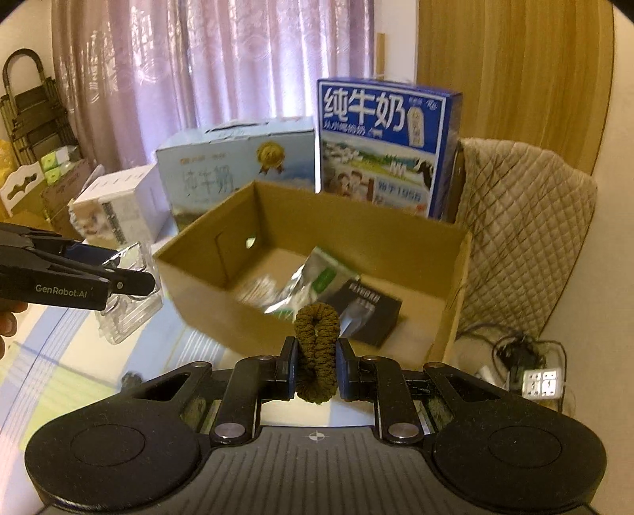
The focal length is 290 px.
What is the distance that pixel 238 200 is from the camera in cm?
42.4

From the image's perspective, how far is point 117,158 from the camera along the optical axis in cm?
135.5

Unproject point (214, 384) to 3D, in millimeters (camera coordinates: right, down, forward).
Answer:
(-32, 34, 84)

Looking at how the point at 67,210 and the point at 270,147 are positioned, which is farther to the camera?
the point at 67,210

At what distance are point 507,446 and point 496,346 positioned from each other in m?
0.82

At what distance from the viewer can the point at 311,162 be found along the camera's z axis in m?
0.45

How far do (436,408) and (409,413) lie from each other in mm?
14

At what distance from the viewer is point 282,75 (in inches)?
43.79

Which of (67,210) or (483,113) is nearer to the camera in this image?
(483,113)

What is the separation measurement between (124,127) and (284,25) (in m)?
1.01

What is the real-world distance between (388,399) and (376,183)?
17.36 inches

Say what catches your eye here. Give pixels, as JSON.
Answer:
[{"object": "brown coiled hair tie", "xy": [317, 341]}]

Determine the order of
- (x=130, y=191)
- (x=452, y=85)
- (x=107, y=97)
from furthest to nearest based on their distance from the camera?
(x=107, y=97) → (x=130, y=191) → (x=452, y=85)

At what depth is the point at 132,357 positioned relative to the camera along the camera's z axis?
1.156 ft

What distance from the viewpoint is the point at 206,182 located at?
461 mm

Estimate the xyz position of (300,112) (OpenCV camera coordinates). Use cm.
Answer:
(-7.7, -74.4, 121.8)

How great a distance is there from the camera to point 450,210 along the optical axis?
1.727 feet

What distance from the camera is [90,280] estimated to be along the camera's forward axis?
13.1 centimetres
